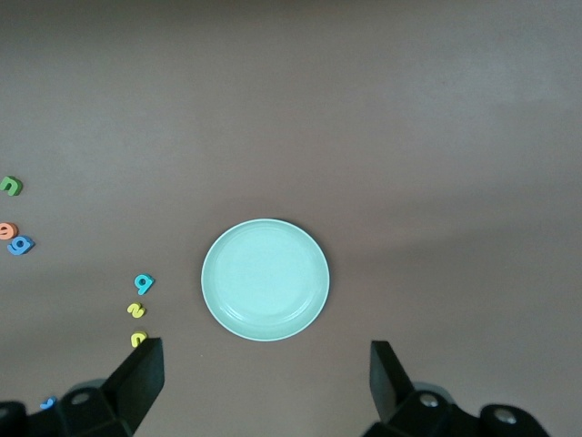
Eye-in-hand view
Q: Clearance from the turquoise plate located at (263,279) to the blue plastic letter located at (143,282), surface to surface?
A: 8.3 cm
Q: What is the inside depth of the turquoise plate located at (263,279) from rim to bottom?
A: 1.9 cm
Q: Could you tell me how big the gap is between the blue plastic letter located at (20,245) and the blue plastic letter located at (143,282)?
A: 16.7 cm
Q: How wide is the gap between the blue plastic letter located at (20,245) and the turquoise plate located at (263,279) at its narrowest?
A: 27.3 cm
